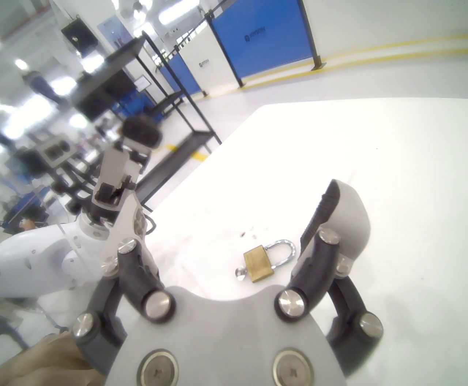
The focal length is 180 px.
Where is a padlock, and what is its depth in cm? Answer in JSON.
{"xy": [259, 267], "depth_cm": 25.0}
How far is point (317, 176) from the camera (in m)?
0.31
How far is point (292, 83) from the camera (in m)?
2.14
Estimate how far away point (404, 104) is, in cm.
30.6
